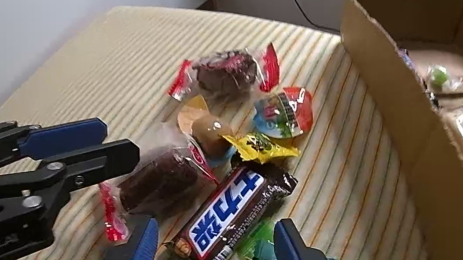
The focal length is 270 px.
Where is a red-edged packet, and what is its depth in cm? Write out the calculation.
Pixel: (224, 74)
Edges: (172, 84), (278, 66)
Size in the image = sqrt((278 - 172)**2 + (84 - 66)**2) = 108 px
Physical size ~ 7.7 cm
Distance = focal length * physical size / size in the image = 270 * 7.7 / 108 = 19.2 cm
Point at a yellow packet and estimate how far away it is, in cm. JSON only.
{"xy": [256, 145], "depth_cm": 14.7}
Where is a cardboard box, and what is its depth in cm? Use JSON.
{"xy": [386, 18], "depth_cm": 18.9}
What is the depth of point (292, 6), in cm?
50.6
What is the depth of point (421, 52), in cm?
18.9
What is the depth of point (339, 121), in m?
0.17
